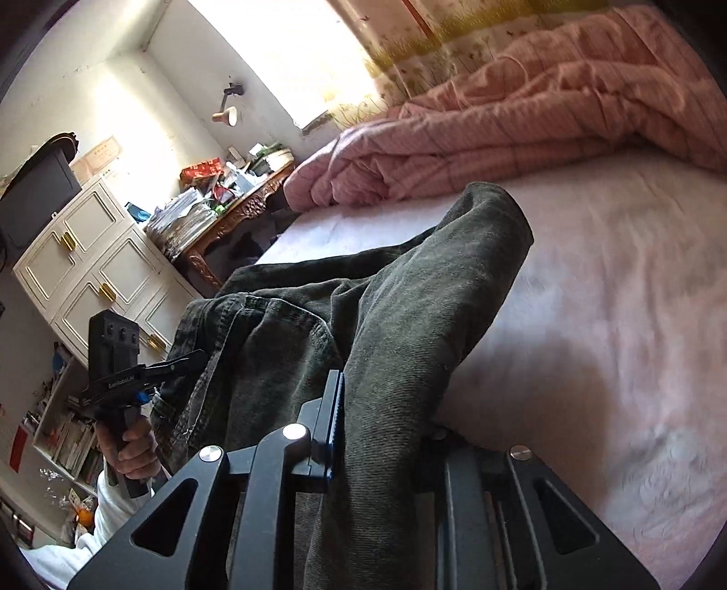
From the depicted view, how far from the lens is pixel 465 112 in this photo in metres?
0.345

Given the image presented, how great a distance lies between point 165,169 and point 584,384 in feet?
6.809

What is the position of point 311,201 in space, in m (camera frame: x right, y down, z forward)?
(-0.180, -0.364, 0.915)

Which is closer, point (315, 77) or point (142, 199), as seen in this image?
point (315, 77)

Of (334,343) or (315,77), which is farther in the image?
(315,77)

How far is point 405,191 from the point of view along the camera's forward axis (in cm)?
50.0

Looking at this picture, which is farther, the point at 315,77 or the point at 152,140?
the point at 152,140

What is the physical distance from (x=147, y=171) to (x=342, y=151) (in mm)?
1568

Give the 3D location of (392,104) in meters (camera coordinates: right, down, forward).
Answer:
(0.134, -0.913, 1.019)

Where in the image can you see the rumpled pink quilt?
(522,113)

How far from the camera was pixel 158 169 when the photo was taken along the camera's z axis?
4.200 feet

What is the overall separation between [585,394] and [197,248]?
4.378 ft

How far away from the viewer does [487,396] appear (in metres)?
0.164

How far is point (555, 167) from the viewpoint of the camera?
0.308m

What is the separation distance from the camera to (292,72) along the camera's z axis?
1.052 m

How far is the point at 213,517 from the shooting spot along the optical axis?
4.2 centimetres

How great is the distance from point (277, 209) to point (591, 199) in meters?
1.493

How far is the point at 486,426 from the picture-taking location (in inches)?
5.92
